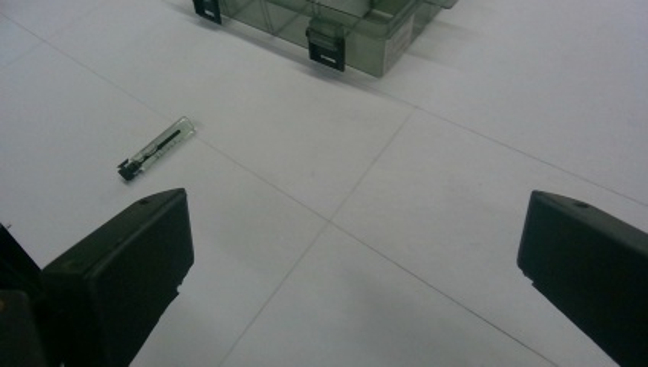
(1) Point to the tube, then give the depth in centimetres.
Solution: column 156, row 147, 20.4 cm
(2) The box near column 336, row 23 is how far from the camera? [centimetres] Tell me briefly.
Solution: I'd estimate 19.8 cm.
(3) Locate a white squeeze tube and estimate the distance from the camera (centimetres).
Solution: This image doesn't seem to have a white squeeze tube in it.
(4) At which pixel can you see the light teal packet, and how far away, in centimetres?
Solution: This photo doesn't show any light teal packet.
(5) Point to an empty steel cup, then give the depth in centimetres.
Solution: This photo doesn't show any empty steel cup.
